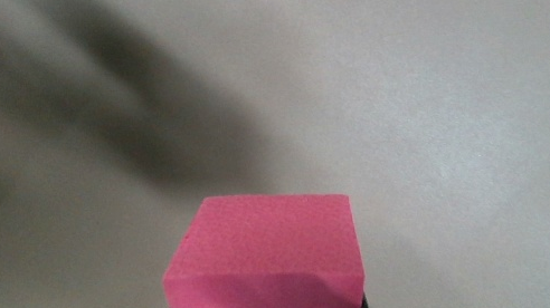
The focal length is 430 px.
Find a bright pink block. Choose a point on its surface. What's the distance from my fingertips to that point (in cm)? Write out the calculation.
Where the fingertips would meet: pixel (272, 301), depth ≈ 16.4 cm
Bright pink block: pixel (265, 277), depth ≈ 11.9 cm
Ahead = object depth − fingertip depth = 11.9 − 16.4 = -4.5 cm
Right of the fingertips ≈ 0.1 cm
Down from the fingertips ≈ -2.3 cm
Distance = √(ahead² + right² + down²) = √((-4.5)² + 0.1² + (-2.3)²) = 5.1 cm
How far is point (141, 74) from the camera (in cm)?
27.7
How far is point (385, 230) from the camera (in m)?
0.296
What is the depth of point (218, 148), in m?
0.286
